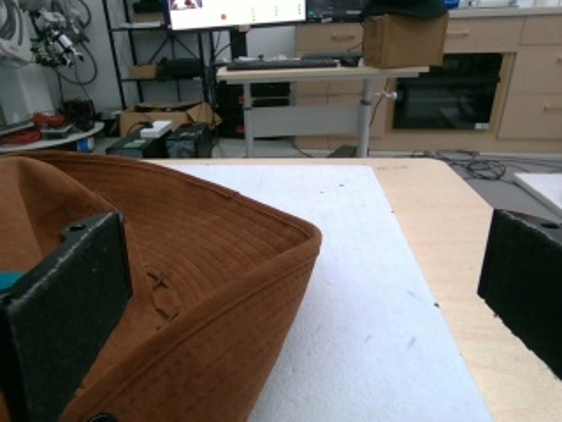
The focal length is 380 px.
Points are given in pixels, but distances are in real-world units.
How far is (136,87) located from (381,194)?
3364 mm

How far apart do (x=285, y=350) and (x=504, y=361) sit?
124mm

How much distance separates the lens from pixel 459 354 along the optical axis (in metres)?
0.20

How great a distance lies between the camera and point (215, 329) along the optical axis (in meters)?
0.13

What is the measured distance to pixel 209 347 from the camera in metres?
0.12

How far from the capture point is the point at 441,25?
1431 mm

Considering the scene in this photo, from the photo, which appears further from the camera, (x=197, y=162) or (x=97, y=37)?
(x=97, y=37)

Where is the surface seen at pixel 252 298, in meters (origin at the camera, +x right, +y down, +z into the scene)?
(-0.011, 0.031, 0.137)

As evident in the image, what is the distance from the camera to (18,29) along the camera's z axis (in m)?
2.49

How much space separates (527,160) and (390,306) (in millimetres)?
2797

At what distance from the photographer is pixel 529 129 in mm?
2562

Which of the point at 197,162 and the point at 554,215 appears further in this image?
the point at 554,215

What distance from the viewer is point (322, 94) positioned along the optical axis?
261.3 centimetres

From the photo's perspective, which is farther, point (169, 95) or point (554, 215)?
point (169, 95)

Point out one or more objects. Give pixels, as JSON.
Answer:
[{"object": "brim", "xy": [243, 264]}]

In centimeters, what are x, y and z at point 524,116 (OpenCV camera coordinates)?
(157.5, -61.1, 253.8)

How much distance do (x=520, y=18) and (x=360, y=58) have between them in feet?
4.62

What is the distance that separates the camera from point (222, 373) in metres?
0.13
